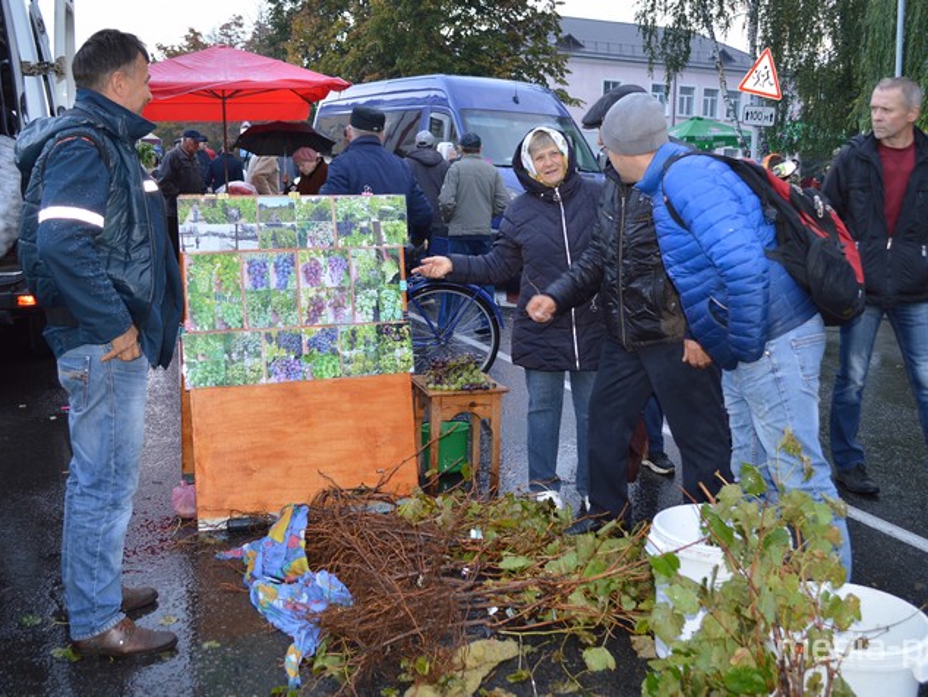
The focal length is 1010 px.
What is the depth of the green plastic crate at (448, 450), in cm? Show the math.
Endpoints: (445, 422), (445, 473)
True span ≈ 29.0 cm
Apparent span = 473 − 422 = 51 px
Distance from the camera = focal length × true span / apparent span = 1010 × 29.0 / 51 = 574.3 cm
